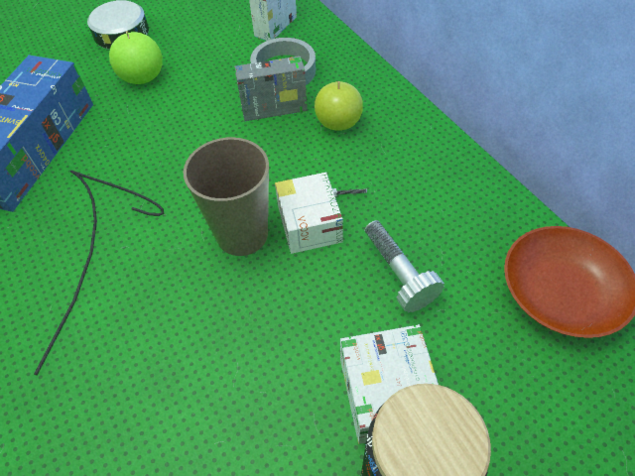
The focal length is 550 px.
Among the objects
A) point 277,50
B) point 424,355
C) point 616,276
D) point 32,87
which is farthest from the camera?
point 277,50

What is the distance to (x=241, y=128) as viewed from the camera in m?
0.727

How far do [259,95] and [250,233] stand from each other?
8.72 inches

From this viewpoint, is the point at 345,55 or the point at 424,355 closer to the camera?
the point at 424,355

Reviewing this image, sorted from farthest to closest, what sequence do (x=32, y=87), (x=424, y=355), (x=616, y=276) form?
(x=32, y=87) > (x=616, y=276) > (x=424, y=355)

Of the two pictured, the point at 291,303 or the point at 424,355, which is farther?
the point at 291,303

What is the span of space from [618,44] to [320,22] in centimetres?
45.4

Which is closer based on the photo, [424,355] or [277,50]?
[424,355]

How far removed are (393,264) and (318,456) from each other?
200 mm

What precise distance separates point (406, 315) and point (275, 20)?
0.506 meters

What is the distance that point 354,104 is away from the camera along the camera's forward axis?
2.230ft

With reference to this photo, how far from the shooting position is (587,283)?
0.572 metres

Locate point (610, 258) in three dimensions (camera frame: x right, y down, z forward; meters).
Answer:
(0.306, 0.021, 0.570)

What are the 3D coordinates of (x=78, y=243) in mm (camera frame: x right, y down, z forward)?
(-273, 6, 625)

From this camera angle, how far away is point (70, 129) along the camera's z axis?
72.5 centimetres

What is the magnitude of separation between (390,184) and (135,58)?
385 millimetres

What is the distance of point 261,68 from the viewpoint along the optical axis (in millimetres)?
688

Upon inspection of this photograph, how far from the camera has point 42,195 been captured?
668 mm

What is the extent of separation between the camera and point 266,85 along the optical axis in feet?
2.276

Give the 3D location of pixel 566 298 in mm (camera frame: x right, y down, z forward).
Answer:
(256, 63, 562)

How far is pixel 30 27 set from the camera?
87.5 centimetres

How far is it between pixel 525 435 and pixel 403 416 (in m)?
0.193

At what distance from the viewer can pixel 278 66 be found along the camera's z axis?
68.9 centimetres
